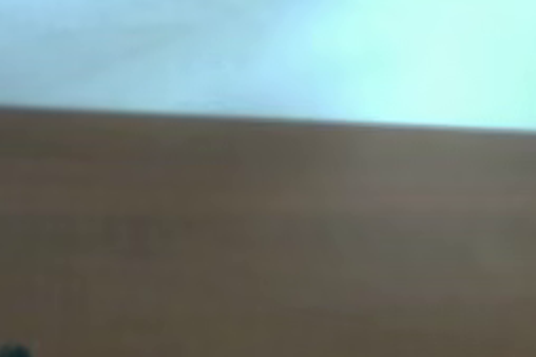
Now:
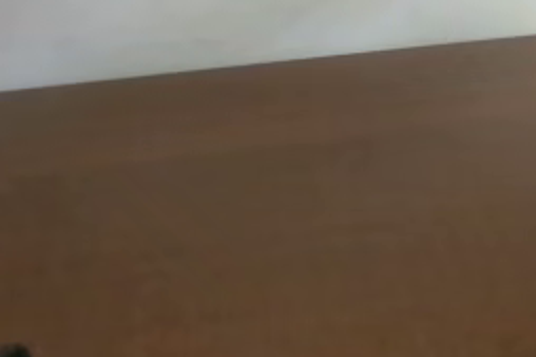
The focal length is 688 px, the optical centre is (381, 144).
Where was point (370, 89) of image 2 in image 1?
[155, 161]
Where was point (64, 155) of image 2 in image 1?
out of view
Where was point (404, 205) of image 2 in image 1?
[161, 303]
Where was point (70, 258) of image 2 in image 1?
out of view
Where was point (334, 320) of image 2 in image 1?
out of view
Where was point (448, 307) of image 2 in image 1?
out of view
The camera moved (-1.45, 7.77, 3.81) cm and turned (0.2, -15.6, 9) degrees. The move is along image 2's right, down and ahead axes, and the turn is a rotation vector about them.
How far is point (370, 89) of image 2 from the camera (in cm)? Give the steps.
In image 1: (155, 161)
Lens distortion: small
Without the rotation = (155, 161) rotated by (-0.2, 15.6, -9) degrees = (354, 182)
Parallax in y = 182 − 89 = 93 px
Pixels from centre = 182 − 144 = 38 px
Depth = (focal length × move down − pixels from centre × move ahead) / parallax = (688 × 7.77 − 38 × 3.81) / 93 = (5345.76 − 144.78) / 93 = 5200.98 / 93 = 55.9 cm
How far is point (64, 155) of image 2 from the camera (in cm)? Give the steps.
In image 1: out of view, so can't triangulate
Depth by eye ≈ 49.4 cm
